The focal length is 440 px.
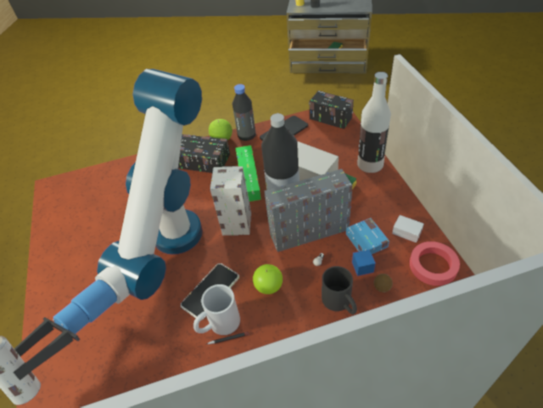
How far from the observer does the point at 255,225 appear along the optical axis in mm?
1191

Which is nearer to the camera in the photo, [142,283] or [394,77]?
[142,283]

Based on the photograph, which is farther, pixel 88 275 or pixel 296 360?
pixel 88 275

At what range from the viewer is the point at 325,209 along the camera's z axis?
3.482 feet

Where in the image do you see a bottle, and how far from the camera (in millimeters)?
(243,115), 1353 millimeters

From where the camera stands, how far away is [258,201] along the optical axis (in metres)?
1.25

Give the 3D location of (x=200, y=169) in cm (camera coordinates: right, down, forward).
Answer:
(-21.7, -10.5, 134.2)

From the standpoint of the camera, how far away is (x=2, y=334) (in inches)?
72.78

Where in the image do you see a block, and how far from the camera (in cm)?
(407, 229), 110.7 cm

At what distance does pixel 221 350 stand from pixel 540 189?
1.89 metres

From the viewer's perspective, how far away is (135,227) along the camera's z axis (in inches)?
37.71

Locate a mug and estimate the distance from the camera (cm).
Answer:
(219,303), 100.9 cm

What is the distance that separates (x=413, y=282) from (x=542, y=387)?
92.1cm

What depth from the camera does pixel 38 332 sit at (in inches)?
34.71

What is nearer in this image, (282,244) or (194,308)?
(194,308)

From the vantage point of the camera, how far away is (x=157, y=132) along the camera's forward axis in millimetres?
944

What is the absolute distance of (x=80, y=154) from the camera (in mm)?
2600

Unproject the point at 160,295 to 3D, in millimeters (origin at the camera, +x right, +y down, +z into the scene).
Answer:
(-271, 223, 1069)

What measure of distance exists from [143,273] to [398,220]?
25.15 inches

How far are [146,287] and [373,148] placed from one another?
702 millimetres
